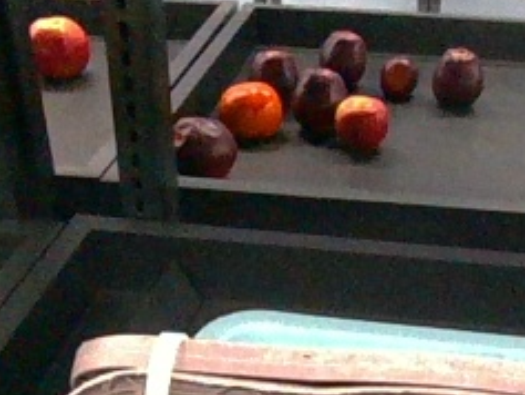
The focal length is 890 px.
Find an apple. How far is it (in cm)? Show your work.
Position in the image: (364, 118)
Endpoints: (362, 96), (362, 152)
Size in pixels = 152 - 96 = 56 px
Actual size ≈ 7.6 cm
Distance from the camera = focal length · actual size / size in pixels = 890 · 7.6 / 56 = 120.8 cm
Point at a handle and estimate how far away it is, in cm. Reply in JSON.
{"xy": [306, 387], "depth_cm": 27.8}
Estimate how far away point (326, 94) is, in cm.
125.2
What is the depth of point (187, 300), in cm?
84.0
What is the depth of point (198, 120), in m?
1.068
